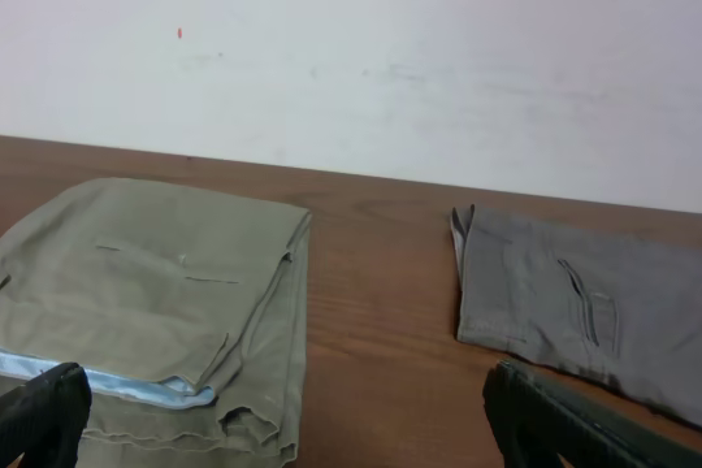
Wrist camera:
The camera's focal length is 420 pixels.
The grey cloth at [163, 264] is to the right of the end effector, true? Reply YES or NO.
NO
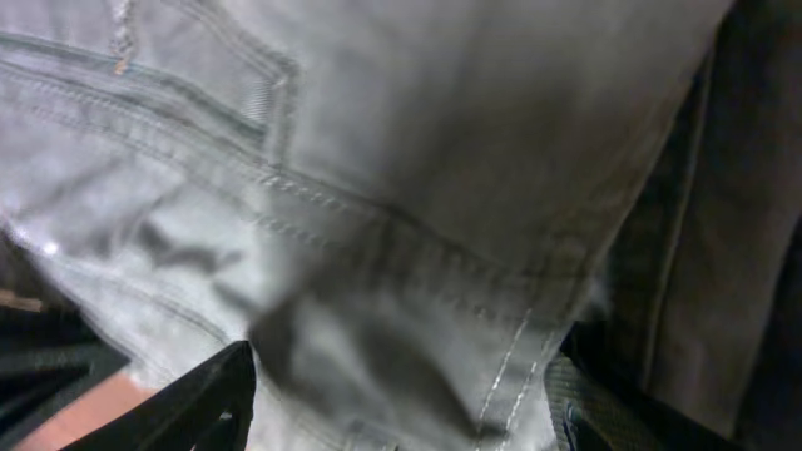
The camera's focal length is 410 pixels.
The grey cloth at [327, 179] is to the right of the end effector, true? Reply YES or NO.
NO
